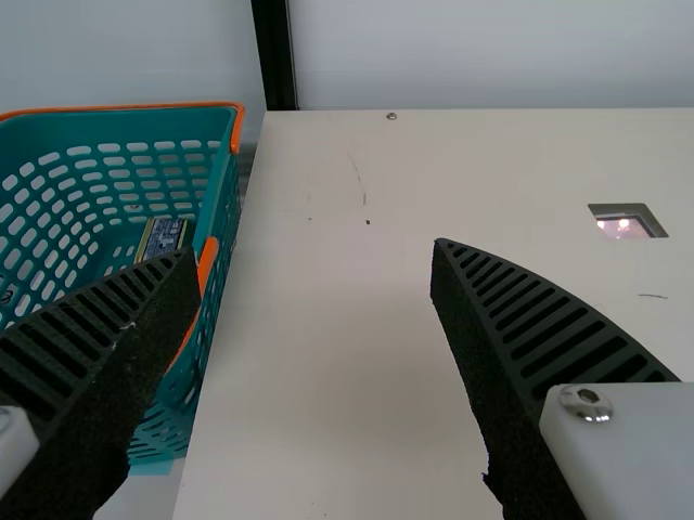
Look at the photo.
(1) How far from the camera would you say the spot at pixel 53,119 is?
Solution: Somewhere near 18.3in.
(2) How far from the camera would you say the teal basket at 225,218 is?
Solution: Somewhere near 14.4in.
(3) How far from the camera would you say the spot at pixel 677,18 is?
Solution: Somewhere near 21.0in.
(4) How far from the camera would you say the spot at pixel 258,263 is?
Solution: Somewhere near 15.3in.
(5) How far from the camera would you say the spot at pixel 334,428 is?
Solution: Somewhere near 11.3in.
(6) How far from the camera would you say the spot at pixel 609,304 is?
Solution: Somewhere near 13.9in.
